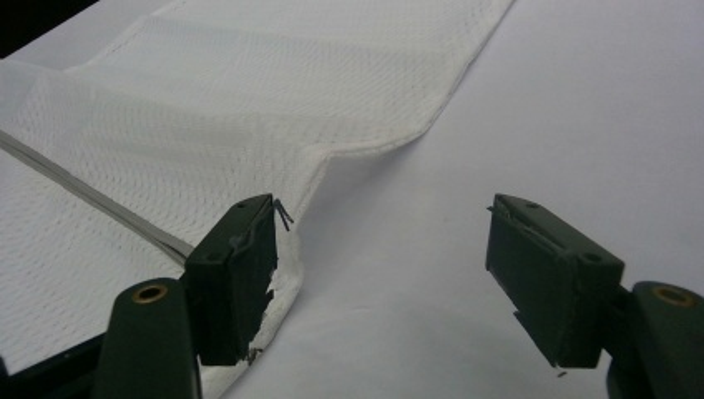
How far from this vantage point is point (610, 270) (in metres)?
0.064

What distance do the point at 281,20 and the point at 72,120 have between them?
203 mm

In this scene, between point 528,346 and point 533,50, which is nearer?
point 528,346

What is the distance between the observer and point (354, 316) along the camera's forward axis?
0.502 ft

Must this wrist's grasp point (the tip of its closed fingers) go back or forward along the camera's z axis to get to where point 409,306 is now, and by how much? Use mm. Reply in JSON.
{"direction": "forward", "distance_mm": 39}

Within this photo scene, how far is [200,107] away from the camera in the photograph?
278mm

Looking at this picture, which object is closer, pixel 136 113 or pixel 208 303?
pixel 208 303

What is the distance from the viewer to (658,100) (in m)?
0.188

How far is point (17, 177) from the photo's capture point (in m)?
0.275

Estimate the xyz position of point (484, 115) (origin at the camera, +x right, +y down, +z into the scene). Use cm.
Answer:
(7.6, -4.8, 20.6)

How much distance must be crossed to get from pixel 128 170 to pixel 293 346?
0.181 meters

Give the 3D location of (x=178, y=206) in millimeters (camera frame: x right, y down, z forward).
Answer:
(-104, 5, 217)

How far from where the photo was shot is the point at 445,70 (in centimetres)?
23.7

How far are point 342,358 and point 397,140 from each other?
0.391 ft

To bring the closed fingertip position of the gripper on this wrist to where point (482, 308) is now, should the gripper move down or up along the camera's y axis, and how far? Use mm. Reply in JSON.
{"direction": "down", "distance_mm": 37}

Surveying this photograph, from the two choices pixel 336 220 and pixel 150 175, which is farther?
pixel 150 175

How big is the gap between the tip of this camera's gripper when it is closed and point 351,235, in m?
0.066

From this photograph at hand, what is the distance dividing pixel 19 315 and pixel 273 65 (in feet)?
0.749

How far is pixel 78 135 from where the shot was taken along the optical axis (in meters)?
0.288

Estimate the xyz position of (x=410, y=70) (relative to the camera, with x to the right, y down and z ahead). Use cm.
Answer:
(4.0, -8.7, 24.5)

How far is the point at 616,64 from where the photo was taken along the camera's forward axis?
0.691 ft

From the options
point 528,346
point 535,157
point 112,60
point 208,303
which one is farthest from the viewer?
point 112,60

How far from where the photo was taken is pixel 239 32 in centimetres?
34.3

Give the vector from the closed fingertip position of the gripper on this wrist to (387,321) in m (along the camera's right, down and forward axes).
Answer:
(0.006, 0.044, 0.037)

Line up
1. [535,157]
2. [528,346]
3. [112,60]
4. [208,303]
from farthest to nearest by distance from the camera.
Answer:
[112,60], [535,157], [528,346], [208,303]

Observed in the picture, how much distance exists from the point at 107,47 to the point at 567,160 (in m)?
0.454

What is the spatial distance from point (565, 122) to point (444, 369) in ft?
0.472
